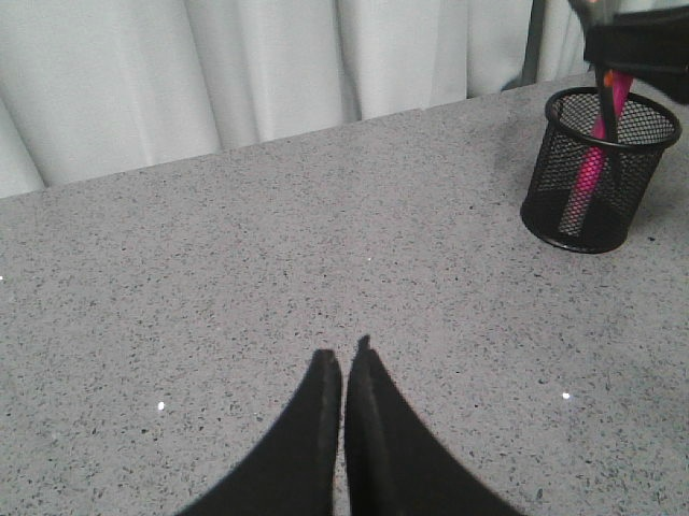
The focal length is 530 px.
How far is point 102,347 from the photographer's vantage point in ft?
1.113

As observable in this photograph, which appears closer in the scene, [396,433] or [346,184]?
[396,433]

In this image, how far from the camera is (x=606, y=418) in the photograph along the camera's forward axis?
0.298m

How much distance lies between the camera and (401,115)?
0.568 m

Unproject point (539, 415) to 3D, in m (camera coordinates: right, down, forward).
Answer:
(0.109, 0.101, 0.301)

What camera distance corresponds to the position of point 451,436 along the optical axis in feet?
0.957

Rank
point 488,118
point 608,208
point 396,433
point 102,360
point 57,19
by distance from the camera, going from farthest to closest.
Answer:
point 488,118, point 57,19, point 608,208, point 102,360, point 396,433

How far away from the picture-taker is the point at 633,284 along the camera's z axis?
14.79 inches

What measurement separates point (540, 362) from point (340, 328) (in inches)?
4.96

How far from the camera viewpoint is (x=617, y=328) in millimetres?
347

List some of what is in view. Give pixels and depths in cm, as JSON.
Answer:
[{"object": "bin", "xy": [601, 169], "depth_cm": 35.8}]

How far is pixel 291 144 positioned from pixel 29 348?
0.940ft

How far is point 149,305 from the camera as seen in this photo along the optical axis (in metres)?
0.366

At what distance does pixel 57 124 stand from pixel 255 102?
17.5 cm

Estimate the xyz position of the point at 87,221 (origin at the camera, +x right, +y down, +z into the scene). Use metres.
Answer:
(-0.209, -0.012, 0.435)

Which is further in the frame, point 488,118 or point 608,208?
point 488,118

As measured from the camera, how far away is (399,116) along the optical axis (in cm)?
56.6

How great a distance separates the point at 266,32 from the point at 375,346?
291 mm
